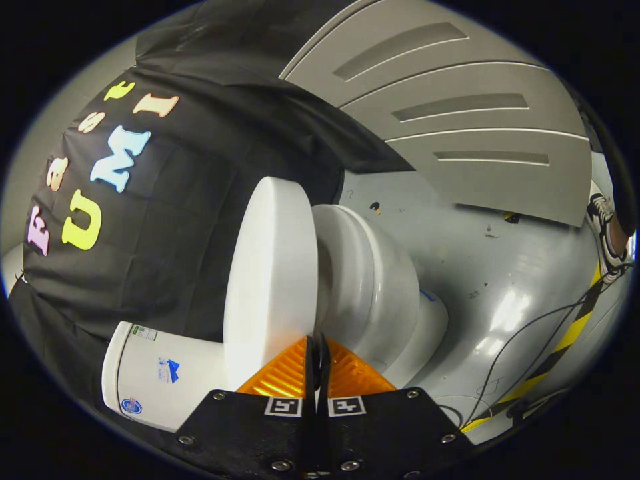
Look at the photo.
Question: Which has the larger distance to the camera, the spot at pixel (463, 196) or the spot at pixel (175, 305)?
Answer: The spot at pixel (175, 305)

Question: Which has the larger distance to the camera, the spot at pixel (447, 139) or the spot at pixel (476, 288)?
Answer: The spot at pixel (476, 288)

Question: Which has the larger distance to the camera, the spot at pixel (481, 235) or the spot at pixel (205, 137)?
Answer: The spot at pixel (205, 137)

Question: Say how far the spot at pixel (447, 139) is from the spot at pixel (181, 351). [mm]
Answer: 656 millimetres

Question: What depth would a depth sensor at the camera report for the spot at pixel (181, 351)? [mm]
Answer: 341 millimetres

